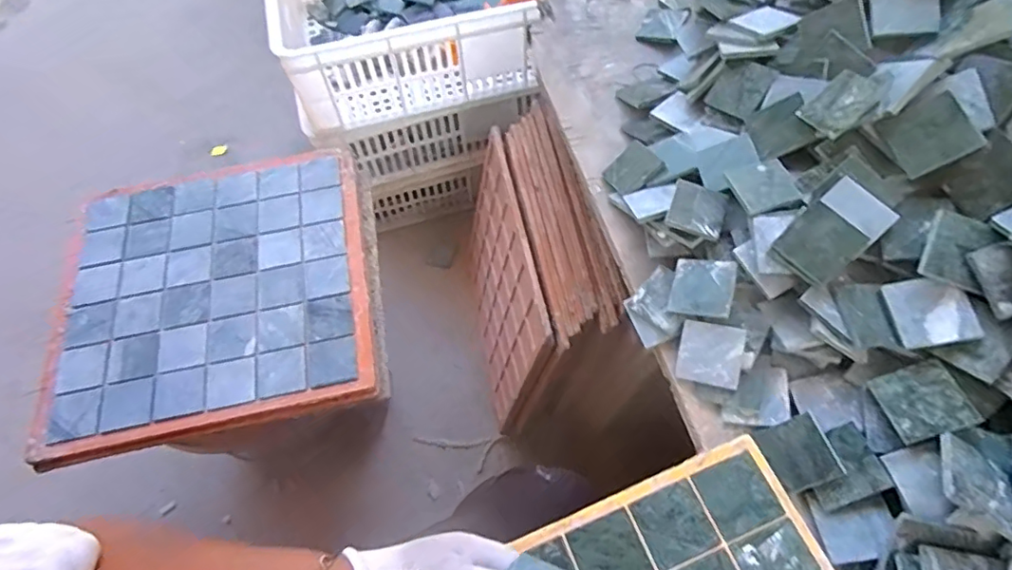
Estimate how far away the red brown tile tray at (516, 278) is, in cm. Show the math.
Edge pixels: (493, 128), (504, 430)
Actual span ≈ 48.7 cm
Span in the image = √((504 - 493)² + (430 - 128)²) = 302 px
Focal length ≈ 560 px
Distance from the camera = focal length · actual span / span in the image = 560 · 48.7 / 302 = 90.3 cm
